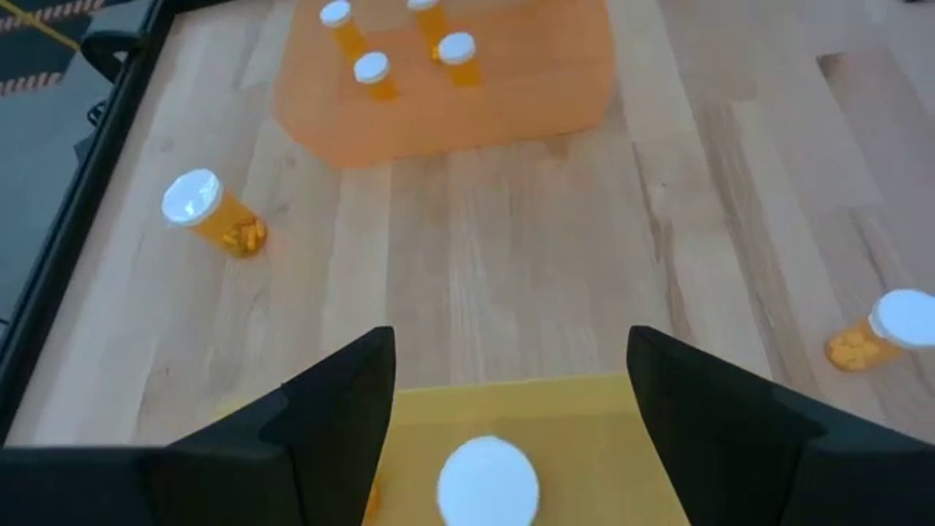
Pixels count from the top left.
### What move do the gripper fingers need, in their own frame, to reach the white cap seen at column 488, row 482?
0.003 m to the left, 0.105 m down and 0.066 m forward.

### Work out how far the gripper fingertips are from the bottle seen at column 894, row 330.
0.200 m.

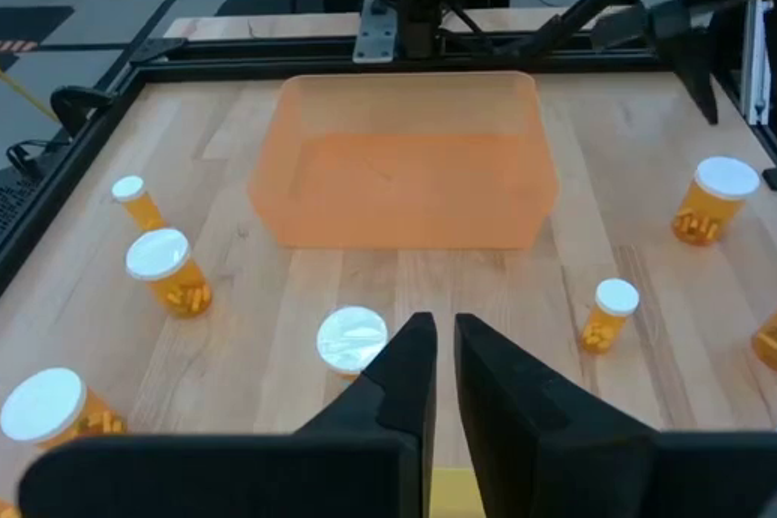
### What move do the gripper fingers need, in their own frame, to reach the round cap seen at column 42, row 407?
0.223 m to the left, 0.127 m down and 0.138 m forward.

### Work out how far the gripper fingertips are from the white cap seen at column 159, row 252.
0.311 m.

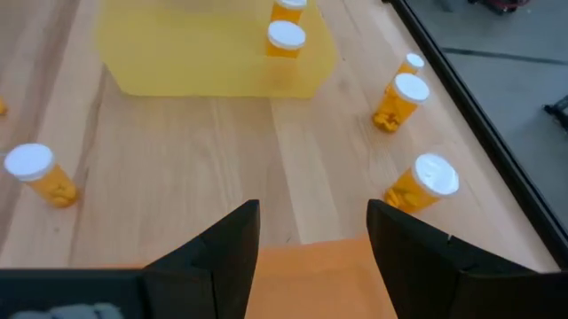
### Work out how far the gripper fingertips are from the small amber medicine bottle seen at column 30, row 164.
0.204 m.

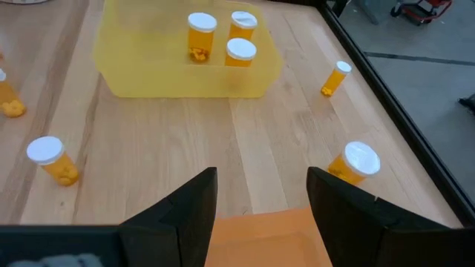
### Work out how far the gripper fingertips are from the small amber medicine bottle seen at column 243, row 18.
0.363 m.

